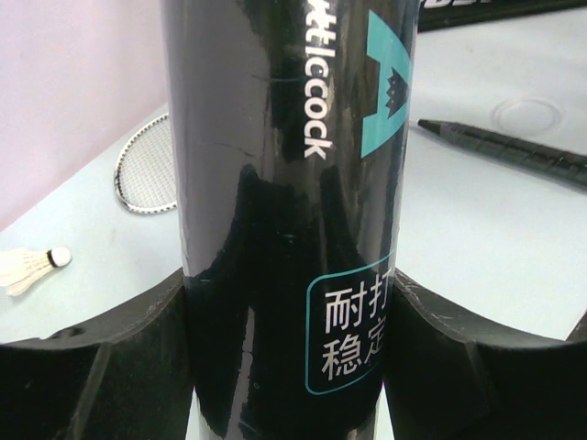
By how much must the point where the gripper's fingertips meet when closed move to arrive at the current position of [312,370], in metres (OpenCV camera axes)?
(0.006, 0.019, -0.061)

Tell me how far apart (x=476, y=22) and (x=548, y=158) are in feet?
1.015

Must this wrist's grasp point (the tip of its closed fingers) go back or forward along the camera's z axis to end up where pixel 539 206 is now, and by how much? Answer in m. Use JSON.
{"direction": "forward", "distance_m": 0.208}

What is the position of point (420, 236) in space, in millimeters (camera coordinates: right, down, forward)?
(130, 15, 375)

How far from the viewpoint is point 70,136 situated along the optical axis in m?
0.610

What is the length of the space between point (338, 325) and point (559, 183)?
0.385 m

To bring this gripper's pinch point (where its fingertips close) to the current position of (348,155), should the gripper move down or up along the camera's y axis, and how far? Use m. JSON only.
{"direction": "up", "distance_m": 0.032}

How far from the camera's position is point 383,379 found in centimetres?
6.0

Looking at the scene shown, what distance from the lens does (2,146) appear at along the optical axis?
554mm

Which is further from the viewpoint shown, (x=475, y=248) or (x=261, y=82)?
(x=475, y=248)

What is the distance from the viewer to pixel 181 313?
9.3 centimetres

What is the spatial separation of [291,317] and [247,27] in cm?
6.2

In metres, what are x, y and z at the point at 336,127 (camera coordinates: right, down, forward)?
(0.008, -0.020, 0.075)

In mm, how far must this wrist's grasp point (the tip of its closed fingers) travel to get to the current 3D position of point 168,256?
351

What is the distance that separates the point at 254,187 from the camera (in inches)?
3.06

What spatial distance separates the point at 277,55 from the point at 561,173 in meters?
0.398

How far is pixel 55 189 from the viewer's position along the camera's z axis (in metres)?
0.624

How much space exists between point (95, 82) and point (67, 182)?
0.181m

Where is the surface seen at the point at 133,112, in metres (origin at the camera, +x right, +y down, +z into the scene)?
(-0.304, -0.206, 0.664)

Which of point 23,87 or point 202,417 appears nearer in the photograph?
point 202,417

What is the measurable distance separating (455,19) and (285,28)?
619 millimetres

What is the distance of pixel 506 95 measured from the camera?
45.1 centimetres

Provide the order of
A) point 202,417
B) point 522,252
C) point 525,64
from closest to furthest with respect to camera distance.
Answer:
point 202,417
point 522,252
point 525,64

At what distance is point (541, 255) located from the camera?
0.331 meters

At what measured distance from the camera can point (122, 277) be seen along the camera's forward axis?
1.512 ft

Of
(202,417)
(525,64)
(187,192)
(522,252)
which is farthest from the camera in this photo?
(525,64)
